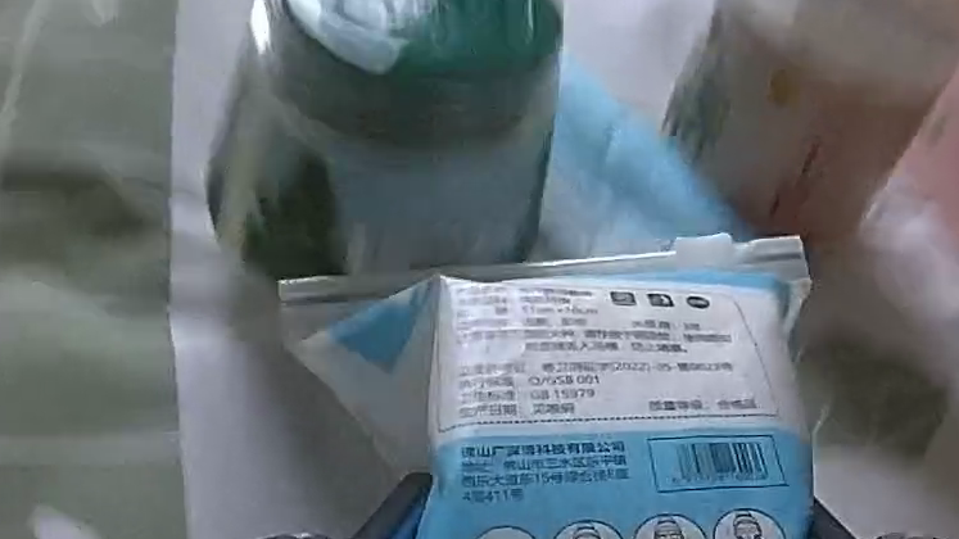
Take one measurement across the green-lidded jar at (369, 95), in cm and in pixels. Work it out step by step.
Real span: about 7.0 cm
Endpoints: (238, 79), (553, 118)
Apparent span = sqrt((553 - 238)^2 + (118 - 79)^2) = 317 px
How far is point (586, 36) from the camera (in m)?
0.349
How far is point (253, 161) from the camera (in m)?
0.199
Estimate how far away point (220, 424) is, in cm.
18.5
